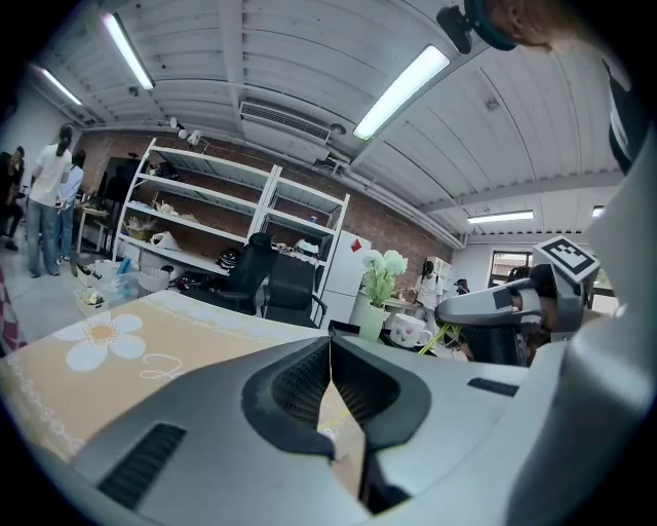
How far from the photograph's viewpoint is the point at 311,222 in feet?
6.131

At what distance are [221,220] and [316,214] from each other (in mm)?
1511

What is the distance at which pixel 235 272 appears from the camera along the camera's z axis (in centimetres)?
131.2

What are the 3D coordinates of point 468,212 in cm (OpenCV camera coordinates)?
(293.9, -104.8, 251.6)

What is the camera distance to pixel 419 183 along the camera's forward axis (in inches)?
94.51

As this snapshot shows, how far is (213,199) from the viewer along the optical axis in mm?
1805

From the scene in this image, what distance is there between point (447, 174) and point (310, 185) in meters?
2.243

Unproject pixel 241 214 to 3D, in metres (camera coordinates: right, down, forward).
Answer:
(-1.318, -0.726, 2.119)

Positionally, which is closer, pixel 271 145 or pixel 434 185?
pixel 271 145

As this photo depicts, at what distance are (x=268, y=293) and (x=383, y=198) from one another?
2513 mm

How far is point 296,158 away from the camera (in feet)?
7.376

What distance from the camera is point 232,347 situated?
25.1 centimetres

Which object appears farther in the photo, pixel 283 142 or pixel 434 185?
pixel 434 185

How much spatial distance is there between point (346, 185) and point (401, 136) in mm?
1273

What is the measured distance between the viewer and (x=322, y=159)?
2.160 metres

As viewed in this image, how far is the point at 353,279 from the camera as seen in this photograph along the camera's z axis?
2.143m

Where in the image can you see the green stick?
[436, 337]

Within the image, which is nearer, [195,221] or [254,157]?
[195,221]
